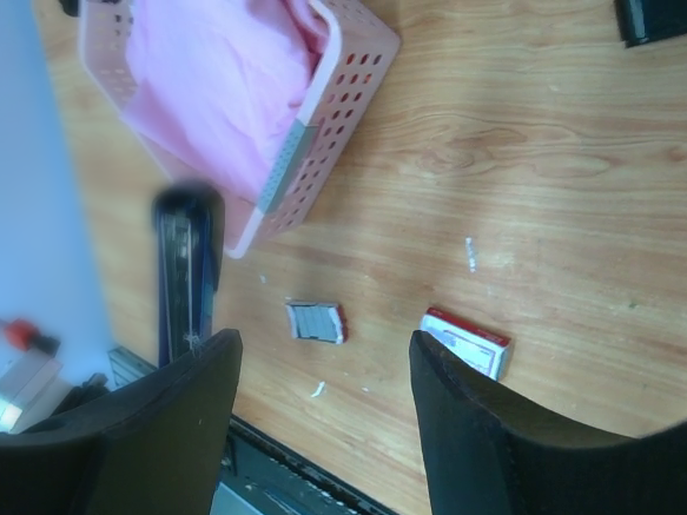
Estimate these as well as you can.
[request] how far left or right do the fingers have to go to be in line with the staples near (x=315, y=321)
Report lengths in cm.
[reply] left by 2.3
